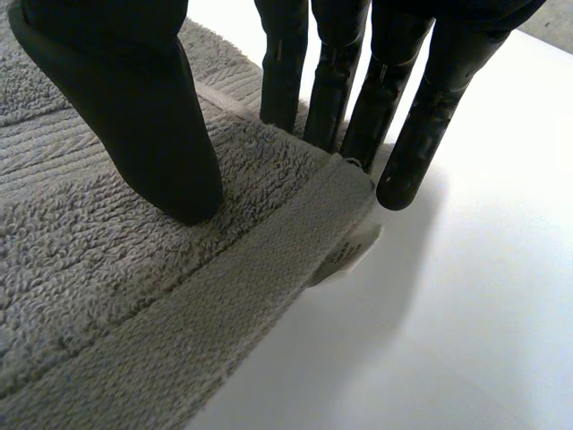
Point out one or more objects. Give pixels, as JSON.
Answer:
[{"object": "small white label", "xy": [345, 255]}]

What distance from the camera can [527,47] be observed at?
1.395 feet

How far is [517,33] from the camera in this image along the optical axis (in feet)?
1.514
